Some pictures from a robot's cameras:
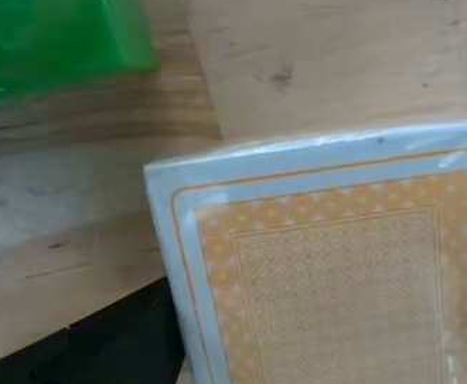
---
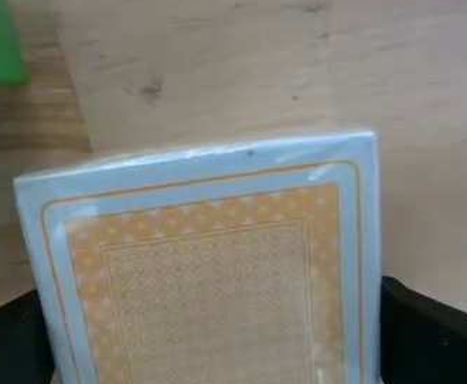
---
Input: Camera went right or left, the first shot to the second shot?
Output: Right.
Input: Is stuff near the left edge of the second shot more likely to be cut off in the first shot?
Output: No.
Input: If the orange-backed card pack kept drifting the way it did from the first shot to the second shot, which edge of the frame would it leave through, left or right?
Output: Left.
